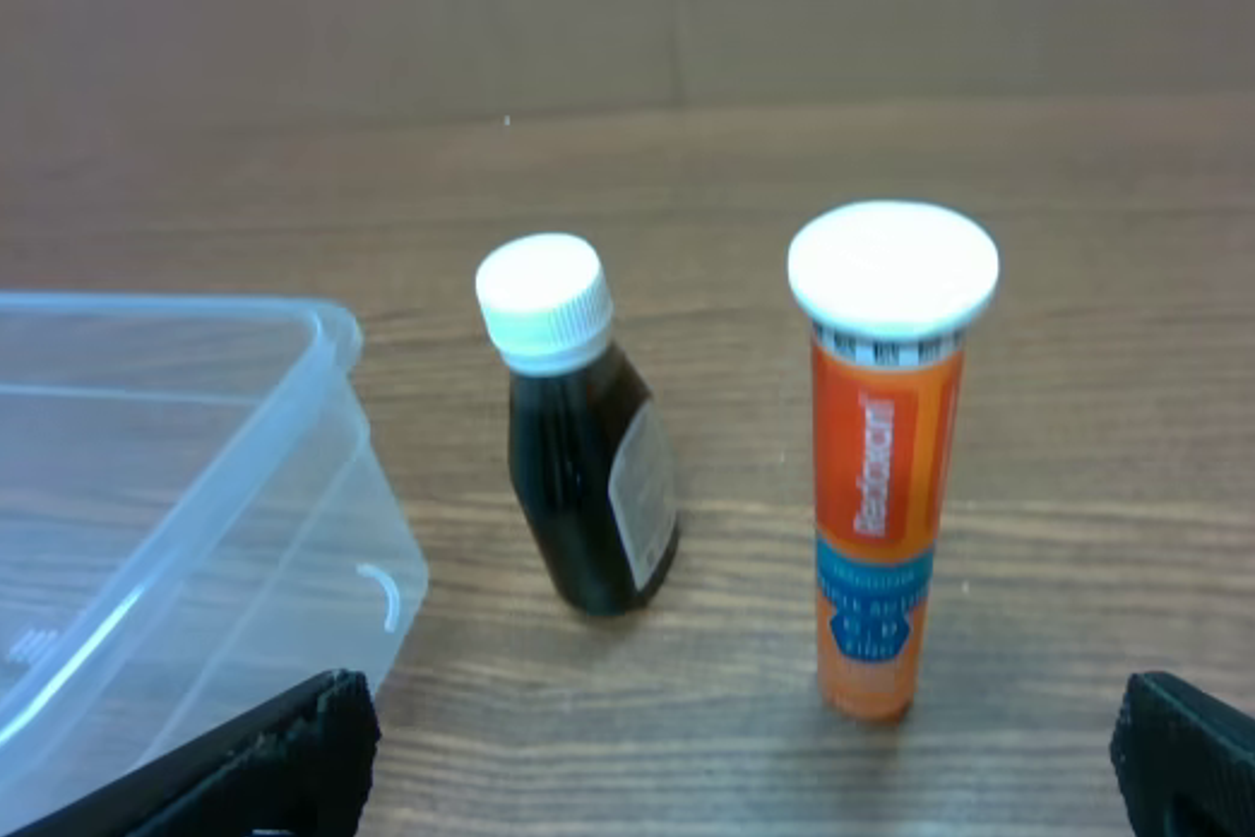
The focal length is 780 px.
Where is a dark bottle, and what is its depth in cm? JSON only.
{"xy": [592, 479], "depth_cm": 20.3}
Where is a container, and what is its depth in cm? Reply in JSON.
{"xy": [277, 561], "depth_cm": 18.4}
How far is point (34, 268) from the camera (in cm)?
45.3
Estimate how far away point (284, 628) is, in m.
0.19
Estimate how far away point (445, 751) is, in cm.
21.6
